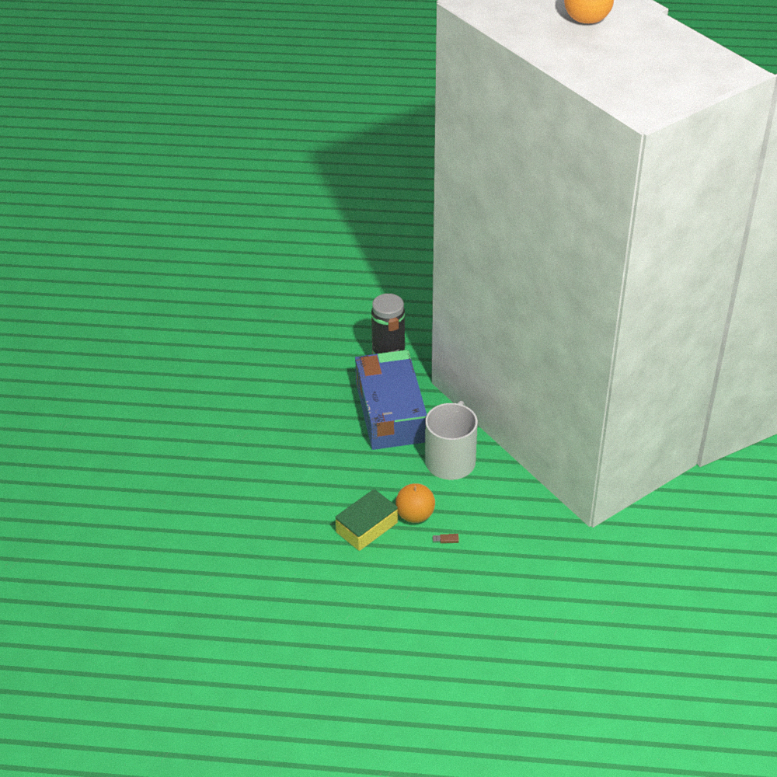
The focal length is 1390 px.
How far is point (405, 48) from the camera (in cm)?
340.5
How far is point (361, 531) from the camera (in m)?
2.232
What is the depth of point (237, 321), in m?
2.671
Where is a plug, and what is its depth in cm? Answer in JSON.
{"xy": [446, 538], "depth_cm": 226.1}
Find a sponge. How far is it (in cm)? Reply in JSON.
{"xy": [366, 519], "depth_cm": 224.9}
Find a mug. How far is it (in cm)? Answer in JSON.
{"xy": [451, 451], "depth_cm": 231.6}
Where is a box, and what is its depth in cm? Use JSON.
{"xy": [391, 399], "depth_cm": 241.2}
